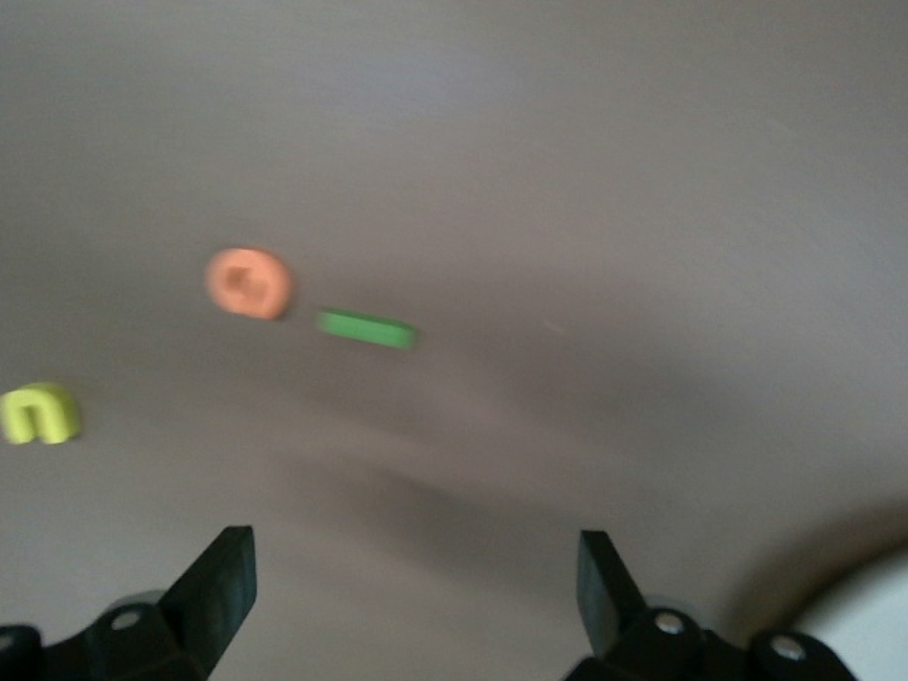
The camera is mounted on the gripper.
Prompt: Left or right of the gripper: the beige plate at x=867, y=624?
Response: right

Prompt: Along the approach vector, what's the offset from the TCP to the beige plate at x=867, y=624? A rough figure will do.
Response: about 6 cm

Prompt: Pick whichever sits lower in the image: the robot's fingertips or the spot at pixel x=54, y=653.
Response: the spot at pixel x=54, y=653

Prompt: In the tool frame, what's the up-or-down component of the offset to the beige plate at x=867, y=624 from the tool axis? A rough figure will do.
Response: 7 cm down

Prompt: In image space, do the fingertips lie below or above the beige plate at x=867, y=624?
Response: above

